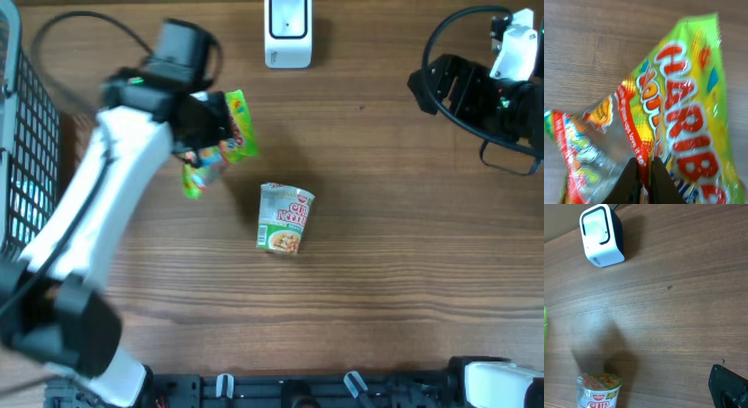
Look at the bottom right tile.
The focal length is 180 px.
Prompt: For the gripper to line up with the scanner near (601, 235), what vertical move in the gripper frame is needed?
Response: Up: 4.3 cm.

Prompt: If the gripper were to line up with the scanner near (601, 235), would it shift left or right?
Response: Left.

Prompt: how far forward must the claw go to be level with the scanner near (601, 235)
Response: About 37.6 cm.

